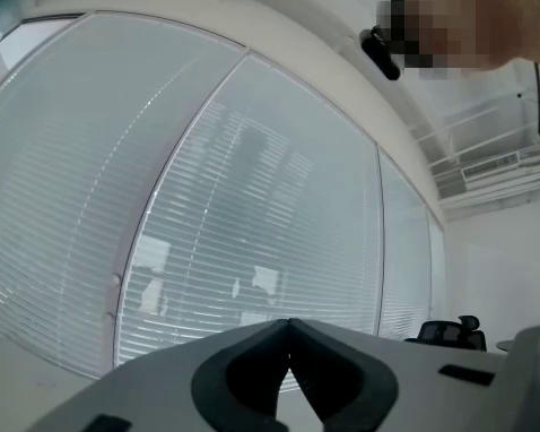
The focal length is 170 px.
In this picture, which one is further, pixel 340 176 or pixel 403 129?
pixel 403 129

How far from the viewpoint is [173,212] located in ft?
1.556

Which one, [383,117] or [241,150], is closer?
[241,150]

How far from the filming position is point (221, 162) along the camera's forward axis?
58.5 centimetres

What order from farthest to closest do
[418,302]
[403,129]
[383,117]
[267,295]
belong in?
[403,129] > [383,117] > [418,302] > [267,295]

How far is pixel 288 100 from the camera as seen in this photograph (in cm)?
84.7

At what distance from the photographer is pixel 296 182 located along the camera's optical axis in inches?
27.79

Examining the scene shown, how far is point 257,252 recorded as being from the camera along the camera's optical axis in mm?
549

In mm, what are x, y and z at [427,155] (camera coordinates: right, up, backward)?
(2674, 1181, -2230)

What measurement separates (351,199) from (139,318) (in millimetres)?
995

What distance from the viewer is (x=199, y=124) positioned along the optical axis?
1.919 feet

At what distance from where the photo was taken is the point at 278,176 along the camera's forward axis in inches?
26.47

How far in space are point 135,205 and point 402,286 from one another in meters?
1.470

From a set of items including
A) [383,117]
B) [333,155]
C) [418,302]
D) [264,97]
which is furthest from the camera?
[383,117]

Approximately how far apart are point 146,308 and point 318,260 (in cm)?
60.1

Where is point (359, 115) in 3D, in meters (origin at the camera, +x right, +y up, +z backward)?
(0.699, 0.843, -1.209)

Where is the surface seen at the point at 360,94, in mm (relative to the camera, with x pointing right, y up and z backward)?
(845, 1239, -1403)

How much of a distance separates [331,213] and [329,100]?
2.781 feet

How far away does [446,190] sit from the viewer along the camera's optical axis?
2199 mm

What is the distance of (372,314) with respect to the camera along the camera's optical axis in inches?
27.79

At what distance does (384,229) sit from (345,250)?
43.3cm

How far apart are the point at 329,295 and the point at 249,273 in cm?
36.0

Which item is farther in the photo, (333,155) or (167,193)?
(333,155)
